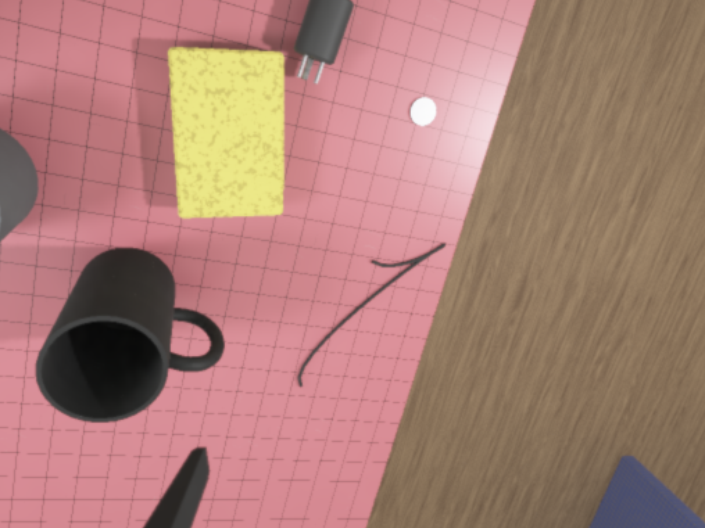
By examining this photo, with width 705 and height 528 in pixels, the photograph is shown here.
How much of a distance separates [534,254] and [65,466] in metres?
1.090

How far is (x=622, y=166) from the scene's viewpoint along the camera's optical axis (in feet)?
4.131

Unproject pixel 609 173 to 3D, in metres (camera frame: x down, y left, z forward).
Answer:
(-0.214, -0.609, 1.257)

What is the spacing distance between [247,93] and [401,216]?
165mm

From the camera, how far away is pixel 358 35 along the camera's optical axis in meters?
0.386

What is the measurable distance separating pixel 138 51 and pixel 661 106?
4.091ft

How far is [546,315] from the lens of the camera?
1.361 meters

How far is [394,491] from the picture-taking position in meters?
1.440

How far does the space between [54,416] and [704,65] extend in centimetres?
143.6

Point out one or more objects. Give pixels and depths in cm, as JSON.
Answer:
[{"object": "mug", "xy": [114, 352], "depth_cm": 38.5}, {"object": "sponge", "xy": [228, 130], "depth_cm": 36.0}, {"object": "coin", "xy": [422, 111], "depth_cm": 41.8}, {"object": "plug", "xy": [322, 29], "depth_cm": 34.8}]

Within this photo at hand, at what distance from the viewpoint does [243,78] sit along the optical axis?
35.0 centimetres

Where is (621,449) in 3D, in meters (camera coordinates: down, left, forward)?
(0.553, -0.802, 1.625)

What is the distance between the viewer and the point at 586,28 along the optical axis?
110.7cm

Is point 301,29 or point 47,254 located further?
point 47,254

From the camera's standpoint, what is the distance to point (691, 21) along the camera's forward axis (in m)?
1.168

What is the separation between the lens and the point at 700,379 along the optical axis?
160.6cm
